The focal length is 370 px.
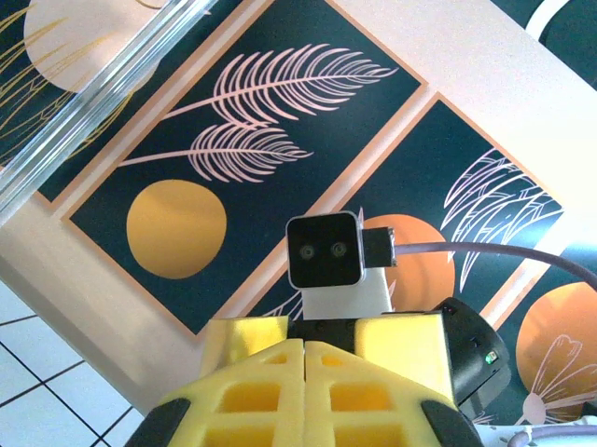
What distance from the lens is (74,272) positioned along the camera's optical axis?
2.113 feet

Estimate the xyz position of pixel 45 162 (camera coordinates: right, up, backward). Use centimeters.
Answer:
(-43.8, 11.0, -63.7)

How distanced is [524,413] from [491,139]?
49.3cm

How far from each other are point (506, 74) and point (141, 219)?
0.716 metres

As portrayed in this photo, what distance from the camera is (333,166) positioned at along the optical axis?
0.663m

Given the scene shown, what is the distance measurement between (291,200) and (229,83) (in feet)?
0.796

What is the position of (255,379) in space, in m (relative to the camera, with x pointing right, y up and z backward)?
(-0.008, -0.030, -0.072)

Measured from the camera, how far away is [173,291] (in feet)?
2.123

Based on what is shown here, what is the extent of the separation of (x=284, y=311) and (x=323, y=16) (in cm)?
54.4

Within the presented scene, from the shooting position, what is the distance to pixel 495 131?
66.9 centimetres

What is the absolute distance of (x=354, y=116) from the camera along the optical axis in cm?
66.8

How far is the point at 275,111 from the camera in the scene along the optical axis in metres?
0.668

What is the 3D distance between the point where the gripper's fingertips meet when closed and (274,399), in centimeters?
2.3

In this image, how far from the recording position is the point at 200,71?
669 millimetres

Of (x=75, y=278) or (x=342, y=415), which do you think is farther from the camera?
(x=75, y=278)

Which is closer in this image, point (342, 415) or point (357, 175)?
point (342, 415)

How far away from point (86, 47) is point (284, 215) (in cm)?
41.4

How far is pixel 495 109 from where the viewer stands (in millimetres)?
671

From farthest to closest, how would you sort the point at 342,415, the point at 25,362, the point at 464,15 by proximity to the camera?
the point at 464,15
the point at 25,362
the point at 342,415

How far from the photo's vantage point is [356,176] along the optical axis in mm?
663

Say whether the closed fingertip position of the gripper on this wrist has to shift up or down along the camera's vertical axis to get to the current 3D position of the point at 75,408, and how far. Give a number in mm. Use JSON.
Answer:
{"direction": "down", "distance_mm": 197}

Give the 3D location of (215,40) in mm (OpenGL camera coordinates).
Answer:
(-148, 340, -673)

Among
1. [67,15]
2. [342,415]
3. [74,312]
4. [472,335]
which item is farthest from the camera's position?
[74,312]

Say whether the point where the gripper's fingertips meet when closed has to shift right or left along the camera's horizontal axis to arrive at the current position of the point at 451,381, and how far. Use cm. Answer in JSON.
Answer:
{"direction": "right", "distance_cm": 4.6}

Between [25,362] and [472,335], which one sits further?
[25,362]

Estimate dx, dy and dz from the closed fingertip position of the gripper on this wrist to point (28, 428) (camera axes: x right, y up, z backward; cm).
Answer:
(-28.9, -18.4, -29.9)

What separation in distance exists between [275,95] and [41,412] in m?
0.576
